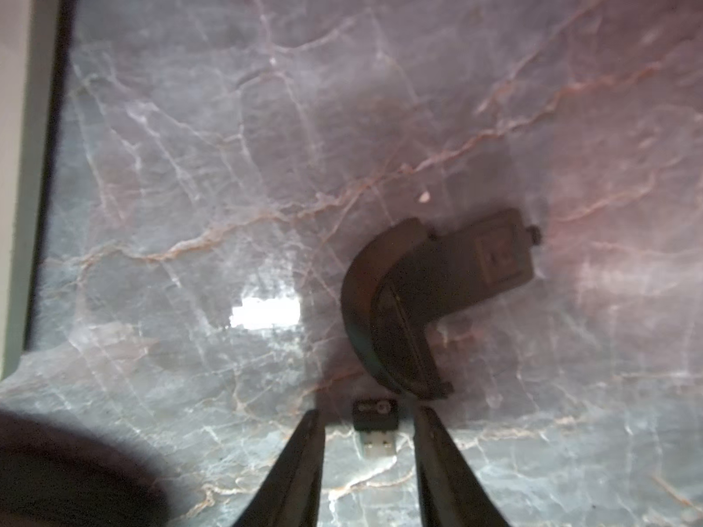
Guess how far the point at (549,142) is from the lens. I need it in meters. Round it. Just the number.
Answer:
0.07
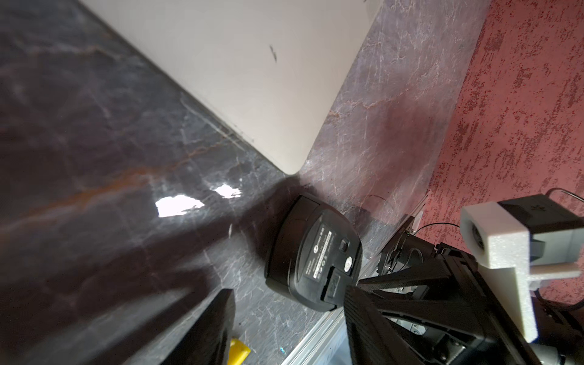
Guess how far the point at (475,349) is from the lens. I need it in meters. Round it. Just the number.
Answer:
0.14
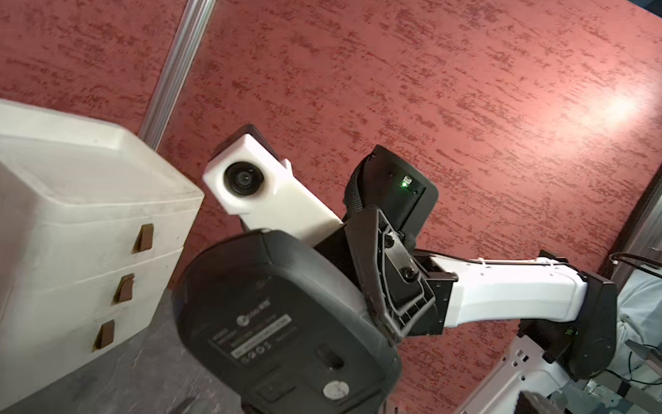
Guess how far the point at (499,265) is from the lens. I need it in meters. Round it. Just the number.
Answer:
0.35
